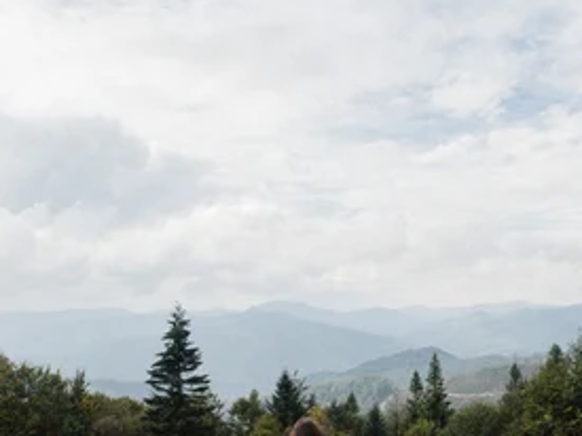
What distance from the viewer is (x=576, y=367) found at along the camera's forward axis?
3544 cm

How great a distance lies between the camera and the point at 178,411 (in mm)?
43143

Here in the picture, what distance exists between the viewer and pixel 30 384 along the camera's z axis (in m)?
43.5

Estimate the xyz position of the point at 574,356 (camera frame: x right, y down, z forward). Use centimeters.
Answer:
(1889, 926, 3674)

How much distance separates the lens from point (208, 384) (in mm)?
43686

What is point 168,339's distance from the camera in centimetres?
4427

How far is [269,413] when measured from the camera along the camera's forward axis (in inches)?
2195

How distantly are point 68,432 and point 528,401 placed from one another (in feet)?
102

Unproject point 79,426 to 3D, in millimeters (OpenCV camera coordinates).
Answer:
(-14243, 14407, 40503)

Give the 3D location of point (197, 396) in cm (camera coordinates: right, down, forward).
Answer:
(-690, 1371, 4429)

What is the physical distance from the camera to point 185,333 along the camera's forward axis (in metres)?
44.9

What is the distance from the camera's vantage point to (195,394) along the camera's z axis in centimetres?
4445

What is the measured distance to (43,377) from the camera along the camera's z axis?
146 feet
